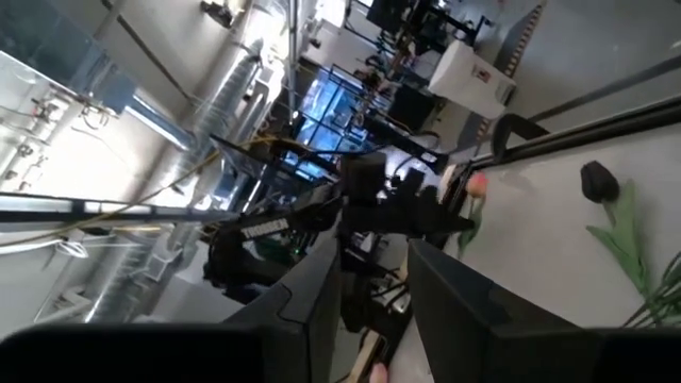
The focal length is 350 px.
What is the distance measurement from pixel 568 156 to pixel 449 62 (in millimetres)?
2642

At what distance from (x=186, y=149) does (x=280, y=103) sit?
163.1 centimetres

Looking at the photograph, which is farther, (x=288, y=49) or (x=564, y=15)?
(x=288, y=49)

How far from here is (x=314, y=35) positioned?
5036mm

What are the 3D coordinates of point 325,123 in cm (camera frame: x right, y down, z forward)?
(-27.3, -102.3, 505.9)

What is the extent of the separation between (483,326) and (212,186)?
5.260 m

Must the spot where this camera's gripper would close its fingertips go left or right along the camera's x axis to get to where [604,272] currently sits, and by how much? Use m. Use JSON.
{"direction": "right", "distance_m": 0.247}

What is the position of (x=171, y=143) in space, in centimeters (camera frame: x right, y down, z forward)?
(-197.6, -58.6, 395.8)

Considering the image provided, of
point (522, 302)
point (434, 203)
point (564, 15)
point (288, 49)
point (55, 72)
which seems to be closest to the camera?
point (522, 302)

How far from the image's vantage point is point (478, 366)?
6.4cm

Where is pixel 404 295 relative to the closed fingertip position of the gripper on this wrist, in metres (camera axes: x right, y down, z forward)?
(0.113, 0.187, 0.592)

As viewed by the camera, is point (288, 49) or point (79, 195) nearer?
point (79, 195)

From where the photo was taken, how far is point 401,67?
15.894 ft

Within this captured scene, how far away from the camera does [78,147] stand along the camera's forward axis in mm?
2751

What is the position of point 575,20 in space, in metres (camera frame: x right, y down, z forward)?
(1.676, -1.256, 2.482)

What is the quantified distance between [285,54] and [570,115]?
393.8 centimetres

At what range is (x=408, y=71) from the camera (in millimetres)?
4861

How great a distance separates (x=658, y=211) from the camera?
31.9 centimetres

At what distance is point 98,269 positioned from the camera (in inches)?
160.73

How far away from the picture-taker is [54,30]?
75.46 inches

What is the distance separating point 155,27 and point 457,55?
2654 mm

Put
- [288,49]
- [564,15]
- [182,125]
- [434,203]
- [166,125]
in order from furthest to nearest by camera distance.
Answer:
[288,49]
[182,125]
[166,125]
[564,15]
[434,203]

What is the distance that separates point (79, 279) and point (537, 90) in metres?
4.859

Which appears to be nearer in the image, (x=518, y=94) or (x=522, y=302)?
(x=522, y=302)

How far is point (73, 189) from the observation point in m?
2.881

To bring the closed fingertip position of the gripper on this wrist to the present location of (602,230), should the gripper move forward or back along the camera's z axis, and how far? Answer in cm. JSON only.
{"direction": "forward", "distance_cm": 25.1}

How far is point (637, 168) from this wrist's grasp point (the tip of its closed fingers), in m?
0.394
